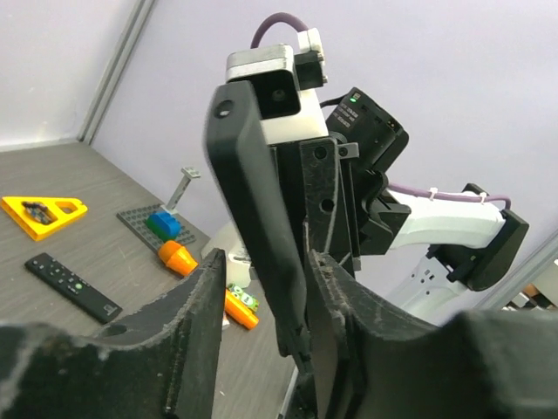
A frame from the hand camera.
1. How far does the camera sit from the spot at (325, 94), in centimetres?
Approx. 81.1cm
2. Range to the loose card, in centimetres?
Not in this picture
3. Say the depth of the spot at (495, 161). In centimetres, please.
Approx. 76.5cm
